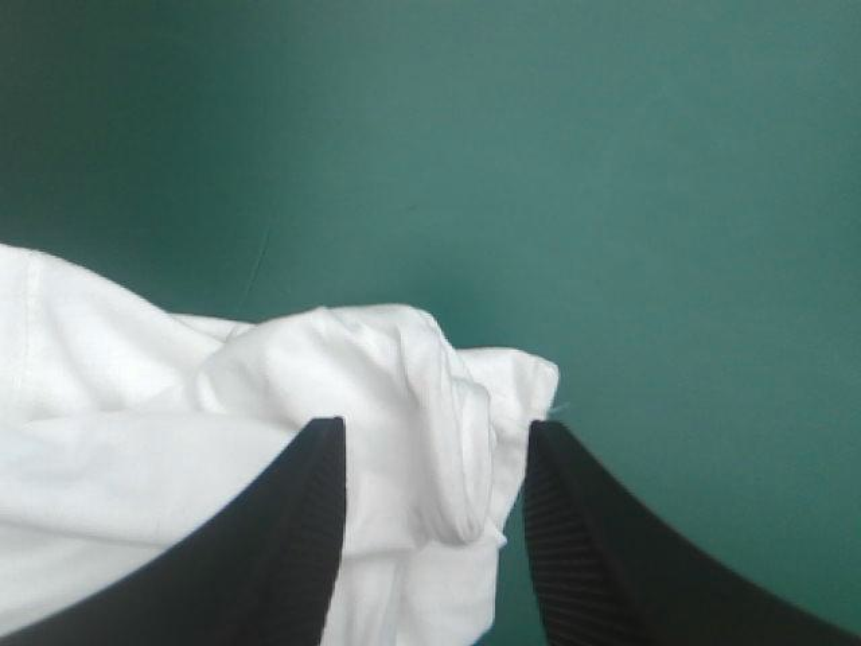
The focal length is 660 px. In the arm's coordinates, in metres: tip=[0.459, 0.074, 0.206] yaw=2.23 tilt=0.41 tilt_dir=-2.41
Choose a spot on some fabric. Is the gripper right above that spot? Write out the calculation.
Fabric: pixel (428, 407)
Where the gripper would land: (440, 417)
Gap right in the image ≈ -0.004 m
Gap up in the image ≈ 0.003 m
Image right, in the arm's axes = (cos(yaw), sin(yaw)) = (cos(2.23), sin(2.23)) = (-0.612, 0.790)
Image up, in the arm's axes = (-sin(yaw), cos(yaw)) = (-0.790, -0.612)
Move = gap right × image right + gap up × image up = -0.004 × (-0.612, 0.790) + 0.003 × (-0.790, -0.612) = (0.000, -0.005) m
Goal = tip + move = (0.459, 0.074) + (0.000, -0.005) = (0.459, 0.069) m
Distance to move = √(0.000² + (-0.005)²) = 0.005 m
Lined up (within 0.02 m)? 0.005 < 0.02, so yes
